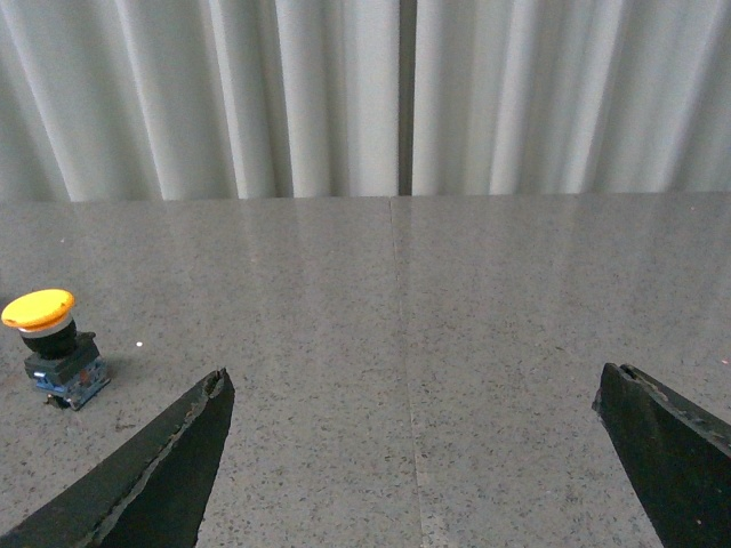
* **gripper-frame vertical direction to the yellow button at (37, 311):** down
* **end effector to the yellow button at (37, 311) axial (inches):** 6.1
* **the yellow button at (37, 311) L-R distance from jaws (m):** left by 0.211
